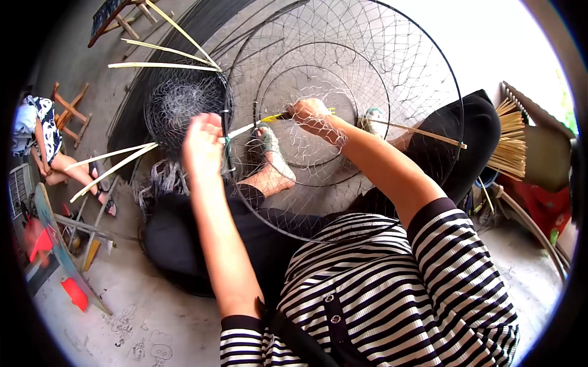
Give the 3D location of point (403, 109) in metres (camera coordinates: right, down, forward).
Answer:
(0.229, -0.156, 0.333)

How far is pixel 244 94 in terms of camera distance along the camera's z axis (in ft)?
1.850

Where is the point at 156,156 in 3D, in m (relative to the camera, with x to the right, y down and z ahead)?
(-0.550, -0.104, 0.595)

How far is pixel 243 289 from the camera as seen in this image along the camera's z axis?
27.6 centimetres

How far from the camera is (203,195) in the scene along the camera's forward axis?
0.285 meters

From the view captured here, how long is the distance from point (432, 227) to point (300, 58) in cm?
59.8

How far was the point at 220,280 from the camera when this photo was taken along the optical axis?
0.265 m

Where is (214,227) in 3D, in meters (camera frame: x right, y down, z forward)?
(-0.130, 0.071, 0.278)

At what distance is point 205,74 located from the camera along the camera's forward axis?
1.532ft

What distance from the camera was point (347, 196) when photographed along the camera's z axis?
604 millimetres

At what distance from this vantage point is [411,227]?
19.8cm

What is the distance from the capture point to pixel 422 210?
183mm

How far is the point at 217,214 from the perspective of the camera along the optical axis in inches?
11.26
